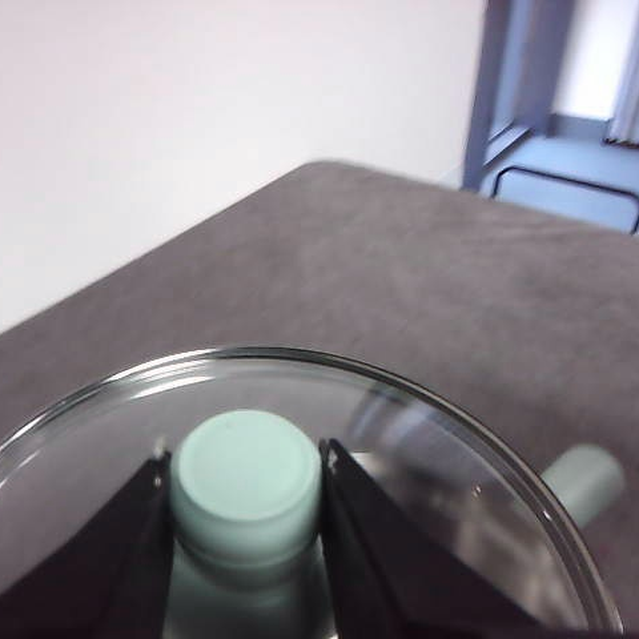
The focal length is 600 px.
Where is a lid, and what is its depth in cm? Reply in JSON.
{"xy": [459, 482], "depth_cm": 16.8}
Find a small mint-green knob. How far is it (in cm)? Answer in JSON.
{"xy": [244, 493], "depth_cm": 10.6}
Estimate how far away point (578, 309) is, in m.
0.607
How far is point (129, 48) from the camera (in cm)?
60.4
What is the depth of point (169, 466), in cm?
10.9
